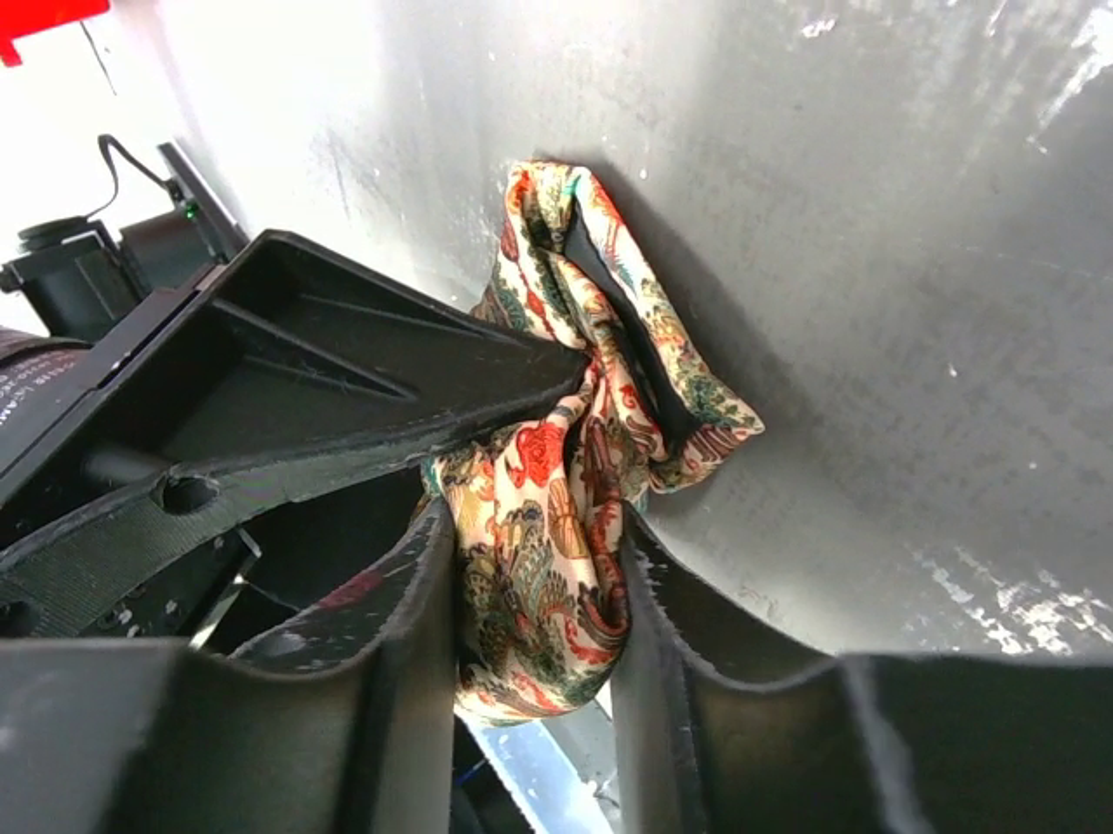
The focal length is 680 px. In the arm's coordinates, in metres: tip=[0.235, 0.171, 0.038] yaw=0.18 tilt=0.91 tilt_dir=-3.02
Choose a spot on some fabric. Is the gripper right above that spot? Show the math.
Fabric: pixel (534, 494)
Spot straight below the gripper: (636, 453)
Offset right in the image ≈ 0.009 m, ignoring height (the point only appears left of the landing spot because of the viewpoint)
Offset up in the image ≈ 0.024 m, ignoring height (the point only appears below the landing spot because of the viewpoint)
Image right, in the arm's axes = (cos(yaw), sin(yaw)) = (cos(0.18), sin(0.18)) = (0.984, 0.179)
Image up, in the arm's axes = (-sin(yaw), cos(yaw)) = (-0.179, 0.984)
Move = offset right × image right + offset up × image up = 0.009 × (0.984, 0.179) + 0.024 × (-0.179, 0.984) = (0.005, 0.025) m
Target = tip + move = (0.235, 0.171) + (0.005, 0.025) = (0.240, 0.196) m
Distance to move = √(0.005² + 0.025²) = 0.025 m
Lined up (within 0.02 m)? 0.025 ≥ 0.02, so no
